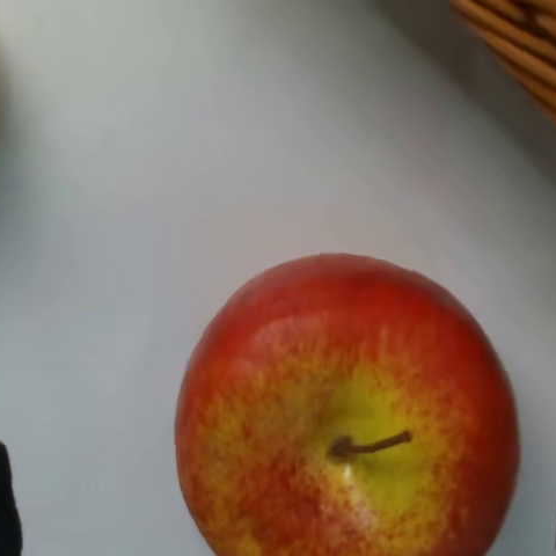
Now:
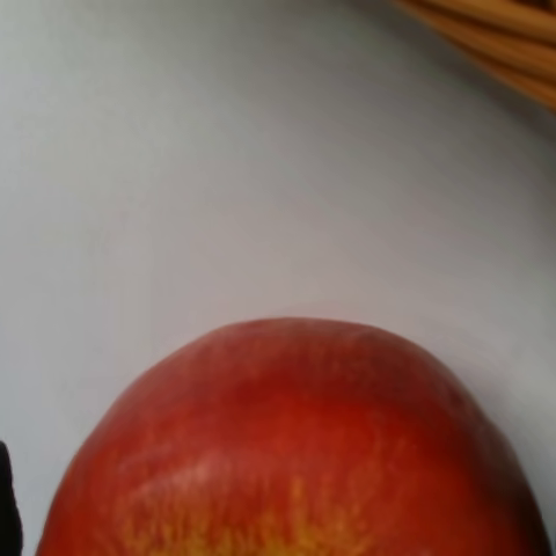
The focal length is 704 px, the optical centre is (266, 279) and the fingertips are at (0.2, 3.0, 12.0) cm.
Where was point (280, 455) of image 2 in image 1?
[375, 313]
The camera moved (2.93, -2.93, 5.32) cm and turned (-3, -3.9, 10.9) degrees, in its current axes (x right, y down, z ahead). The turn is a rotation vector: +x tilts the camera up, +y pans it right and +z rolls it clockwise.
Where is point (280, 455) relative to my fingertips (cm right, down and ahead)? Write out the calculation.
In image 1: (375, 313)
Lens distortion: small
Without the rotation = (375, 313) rotated by (3, 3.9, -10.9) degrees = (425, 250)
Shift in y = 250 - 455 = -205 px
Pixels from centre = 250 - 279 = -29 px
Depth = (focal length * move down - pixels from centre * move ahead) / shift = (704 * (-2.93) - (-29) * 5.32) / (-205) = (-2062.72 - (-154.28)) / (-205) = -1908.44 / (-205) = 9.3 cm
Right of the camera = (x - centre x) * depth / focal length = (280 - 266) * 9.3 / 704 = 0.2 cm
Down from the camera = (y - centre y) * depth / focal length = (455 - 279) * 9.3 / 704 = 2.3 cm
Offset = (right, down, depth) - fingertips = (0.2, 2.3, 9.3) - (0.2, 3.0, 12.0) = (0.0, -0.7, -2.7) cm
Is that point where the fingertips would close? maybe
